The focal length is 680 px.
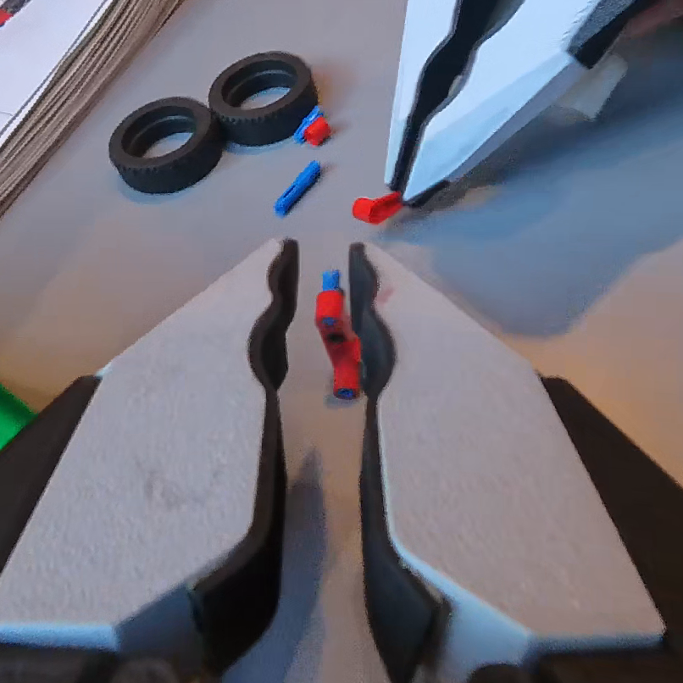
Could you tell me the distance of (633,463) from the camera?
83 mm

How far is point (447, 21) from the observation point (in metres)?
0.19

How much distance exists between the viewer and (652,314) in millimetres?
192

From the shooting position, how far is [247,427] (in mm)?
87

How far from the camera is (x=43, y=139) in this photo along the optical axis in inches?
11.22

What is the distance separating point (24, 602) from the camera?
0.07 meters

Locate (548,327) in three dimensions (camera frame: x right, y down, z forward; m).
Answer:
(0.059, -0.005, 0.197)

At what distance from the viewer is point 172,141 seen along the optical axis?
0.910 ft

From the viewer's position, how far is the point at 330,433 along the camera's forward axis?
19.2 centimetres

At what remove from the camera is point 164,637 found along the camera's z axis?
67 mm
